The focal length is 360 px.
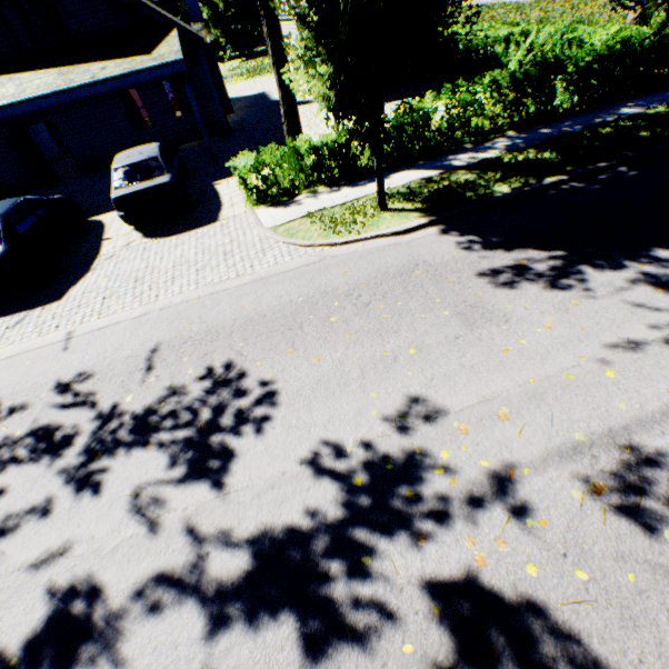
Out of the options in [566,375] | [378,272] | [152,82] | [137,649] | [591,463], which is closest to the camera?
[137,649]

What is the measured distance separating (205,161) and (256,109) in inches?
315

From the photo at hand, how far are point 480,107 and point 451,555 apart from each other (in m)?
11.2

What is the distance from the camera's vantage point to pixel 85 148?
16.1 meters

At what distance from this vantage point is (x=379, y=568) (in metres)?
3.41

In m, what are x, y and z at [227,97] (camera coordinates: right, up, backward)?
(-5.92, 13.06, -19.79)

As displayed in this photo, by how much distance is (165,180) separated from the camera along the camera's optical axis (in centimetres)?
967

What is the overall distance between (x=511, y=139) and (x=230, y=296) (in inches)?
360

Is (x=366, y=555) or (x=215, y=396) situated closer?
(x=366, y=555)

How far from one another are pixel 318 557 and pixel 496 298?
460cm

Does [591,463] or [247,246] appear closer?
[591,463]

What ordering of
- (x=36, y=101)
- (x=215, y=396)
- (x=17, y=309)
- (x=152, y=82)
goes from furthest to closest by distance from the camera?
(x=152, y=82) → (x=36, y=101) → (x=17, y=309) → (x=215, y=396)

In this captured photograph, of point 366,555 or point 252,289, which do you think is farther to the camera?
point 252,289

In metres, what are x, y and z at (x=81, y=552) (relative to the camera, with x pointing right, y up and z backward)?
(-2.89, -2.50, -3.98)

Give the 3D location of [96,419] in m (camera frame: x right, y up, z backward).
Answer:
(-3.67, -1.31, -5.40)

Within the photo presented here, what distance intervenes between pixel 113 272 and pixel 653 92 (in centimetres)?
1627

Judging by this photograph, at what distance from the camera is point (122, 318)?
7257 millimetres

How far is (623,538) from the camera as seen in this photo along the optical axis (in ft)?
10.7

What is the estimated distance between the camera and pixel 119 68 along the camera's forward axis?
11959 mm

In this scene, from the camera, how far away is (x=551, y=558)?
10.7 feet

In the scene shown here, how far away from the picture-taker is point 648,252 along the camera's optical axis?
6.01 meters

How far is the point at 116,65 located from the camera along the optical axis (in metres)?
12.2

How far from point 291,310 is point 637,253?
593 centimetres
